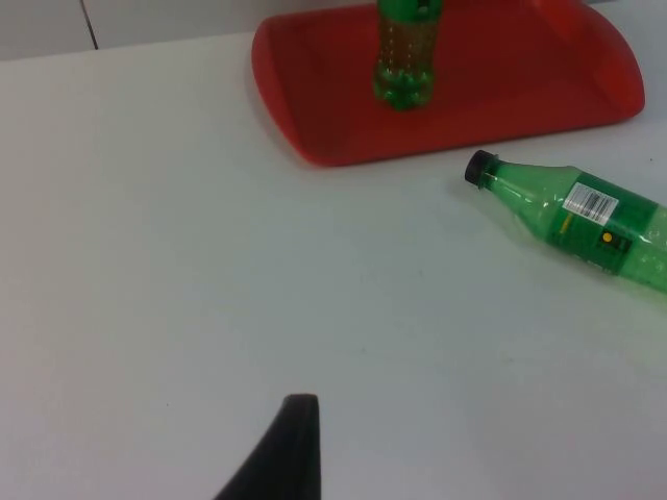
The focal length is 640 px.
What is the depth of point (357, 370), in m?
0.452
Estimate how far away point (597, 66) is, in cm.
68.2
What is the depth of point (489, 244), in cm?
53.0
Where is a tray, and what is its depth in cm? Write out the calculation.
Position in the image: (313, 116)
Edges: (260, 97), (629, 49)
Span in pixels = √((629 − 260)² + (97 − 49)²) = 372 px
Actual span ≈ 38.5 cm
Distance = focal length × actual span ÷ span in pixels = 640 × 38.5 ÷ 372 = 66.2 cm
